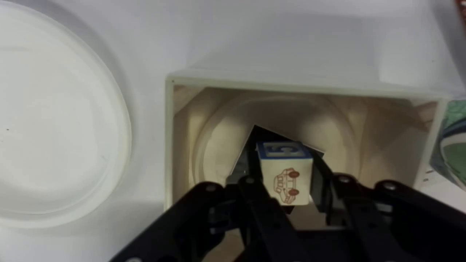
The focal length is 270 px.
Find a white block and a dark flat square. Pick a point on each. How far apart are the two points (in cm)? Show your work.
White block: at (287, 183), depth ≈ 15.4 cm
Dark flat square: at (267, 135), depth ≈ 18.8 cm
Offset across the image ≈ 2.9 cm
Depth offset = 18.8 − 15.4 = 3.4 cm
Total distance = √(offset across the image² + depth offset²) = √(2.9² + 3.4²) = 4.5 cm
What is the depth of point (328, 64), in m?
0.178
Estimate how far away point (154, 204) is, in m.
0.207
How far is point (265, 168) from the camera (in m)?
0.151
